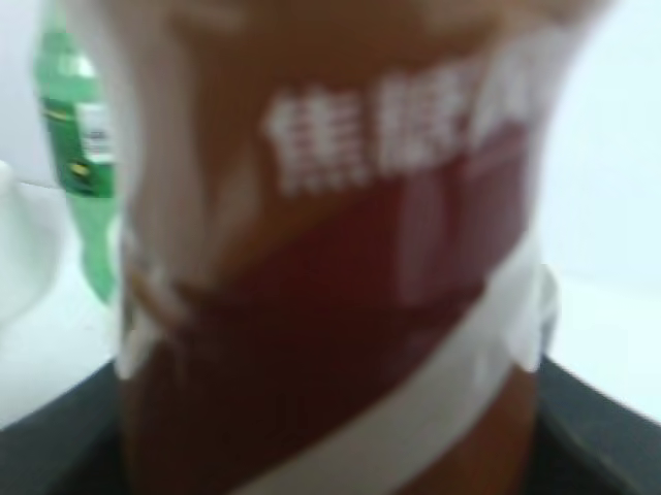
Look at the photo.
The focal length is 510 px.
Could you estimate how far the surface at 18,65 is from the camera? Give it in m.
0.401 m.
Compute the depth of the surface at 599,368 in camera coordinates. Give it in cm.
31.7 cm.
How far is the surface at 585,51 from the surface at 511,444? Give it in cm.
28.8 cm.
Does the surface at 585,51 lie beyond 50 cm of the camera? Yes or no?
No.
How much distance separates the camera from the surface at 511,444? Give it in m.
0.076 m.
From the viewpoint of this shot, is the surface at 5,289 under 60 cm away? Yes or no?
Yes.
